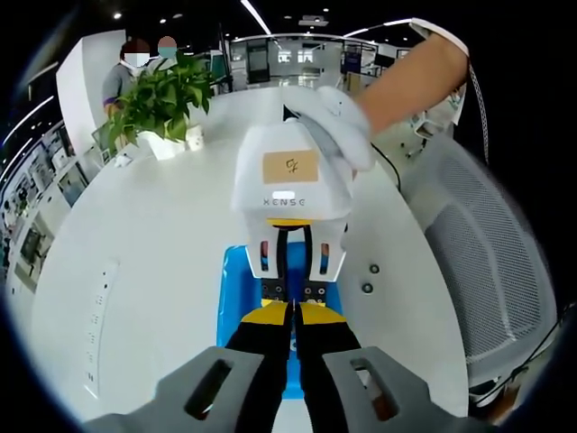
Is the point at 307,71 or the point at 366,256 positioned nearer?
the point at 366,256

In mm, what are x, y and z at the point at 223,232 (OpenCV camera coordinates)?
(-112, 24, 298)

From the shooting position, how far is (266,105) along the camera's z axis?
34.10 inches

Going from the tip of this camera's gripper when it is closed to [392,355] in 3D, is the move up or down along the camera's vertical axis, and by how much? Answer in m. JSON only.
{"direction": "down", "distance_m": 0.108}

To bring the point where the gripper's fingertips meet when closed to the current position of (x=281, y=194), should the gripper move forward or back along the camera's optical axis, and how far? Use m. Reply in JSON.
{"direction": "back", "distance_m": 0.029}

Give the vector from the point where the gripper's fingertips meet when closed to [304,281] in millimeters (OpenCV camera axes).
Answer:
(7, -3, 42)

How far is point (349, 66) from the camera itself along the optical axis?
3.684 meters

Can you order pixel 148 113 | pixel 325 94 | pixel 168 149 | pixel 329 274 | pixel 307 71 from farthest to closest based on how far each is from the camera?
1. pixel 307 71
2. pixel 168 149
3. pixel 148 113
4. pixel 329 274
5. pixel 325 94

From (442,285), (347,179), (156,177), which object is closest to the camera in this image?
(347,179)

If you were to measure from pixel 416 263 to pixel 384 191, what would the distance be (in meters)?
0.171

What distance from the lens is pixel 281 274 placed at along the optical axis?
0.161 metres

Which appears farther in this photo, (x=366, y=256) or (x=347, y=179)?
(x=366, y=256)

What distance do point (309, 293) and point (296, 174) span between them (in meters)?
0.112

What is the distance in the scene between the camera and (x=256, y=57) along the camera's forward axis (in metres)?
3.900

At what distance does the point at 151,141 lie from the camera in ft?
1.477

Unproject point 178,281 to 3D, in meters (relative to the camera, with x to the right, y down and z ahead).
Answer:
(-0.166, 0.095, 0.234)

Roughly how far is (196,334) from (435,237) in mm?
420

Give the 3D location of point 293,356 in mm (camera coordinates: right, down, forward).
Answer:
(2, 155, 171)

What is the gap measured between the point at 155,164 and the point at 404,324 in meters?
0.736

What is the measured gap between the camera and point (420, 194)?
1.087ft

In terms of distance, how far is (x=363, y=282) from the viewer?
0.233 m

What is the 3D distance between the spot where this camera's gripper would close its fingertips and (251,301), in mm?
123

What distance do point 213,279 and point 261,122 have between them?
0.617m

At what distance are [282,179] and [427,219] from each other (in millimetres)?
359

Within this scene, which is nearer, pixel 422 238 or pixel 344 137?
pixel 344 137

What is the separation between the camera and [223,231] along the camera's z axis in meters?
0.299

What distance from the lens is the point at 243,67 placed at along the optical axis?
3969 millimetres
